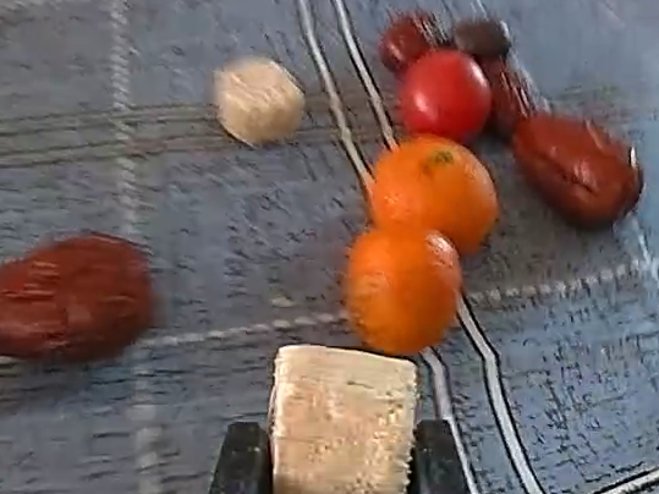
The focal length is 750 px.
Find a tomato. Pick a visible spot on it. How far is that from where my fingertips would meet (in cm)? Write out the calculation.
Where the fingertips would meet: pixel (337, 444), depth ≈ 13.1 cm
Tomato: pixel (444, 94), depth ≈ 23.4 cm
Forward = object depth - fingertip depth = 23.4 - 13.1 = 10.3 cm
Right of the fingertips ≈ 3.4 cm
Down from the fingertips ≈ -8.3 cm
Total distance = √(forward² + right² + down²) = √(10.3² + 3.4² + (-8.3)²) = 13.7 cm
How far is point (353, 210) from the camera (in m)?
0.22
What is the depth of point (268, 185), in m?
0.22
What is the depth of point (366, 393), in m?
0.11
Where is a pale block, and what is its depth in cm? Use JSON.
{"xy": [342, 457], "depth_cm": 10.2}
